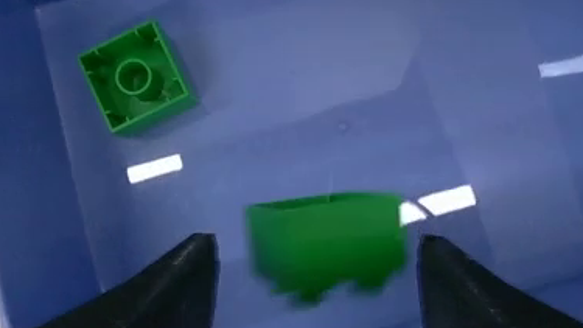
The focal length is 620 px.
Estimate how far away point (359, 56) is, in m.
0.242
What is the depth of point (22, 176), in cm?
19.9
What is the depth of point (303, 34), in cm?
24.2
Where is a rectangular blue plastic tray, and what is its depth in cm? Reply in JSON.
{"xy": [446, 0], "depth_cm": 24.2}
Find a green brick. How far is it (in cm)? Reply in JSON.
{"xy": [139, 86], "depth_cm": 23.0}
